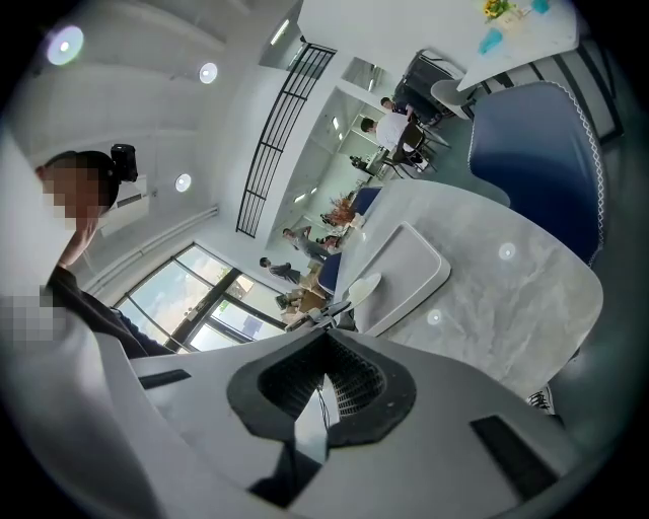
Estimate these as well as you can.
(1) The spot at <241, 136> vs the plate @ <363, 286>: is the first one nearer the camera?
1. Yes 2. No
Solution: 2
